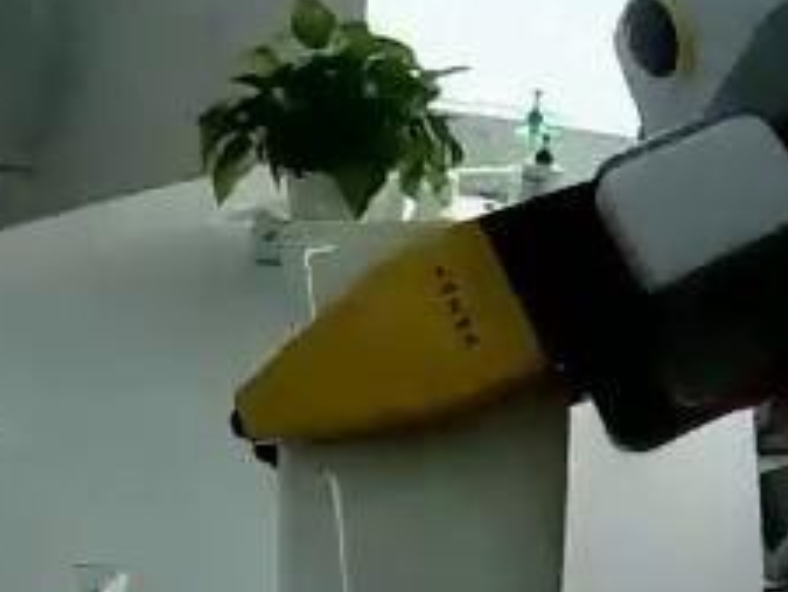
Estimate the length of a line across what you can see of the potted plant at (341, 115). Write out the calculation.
Physical span ≈ 29.0 cm
Edges: (291, 216), (381, 37)
Span in pixels = sqrt((381 - 291)^2 + (216 - 37)^2) = 200 px
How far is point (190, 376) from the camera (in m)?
0.674
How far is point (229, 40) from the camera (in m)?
2.451
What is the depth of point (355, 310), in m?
0.114
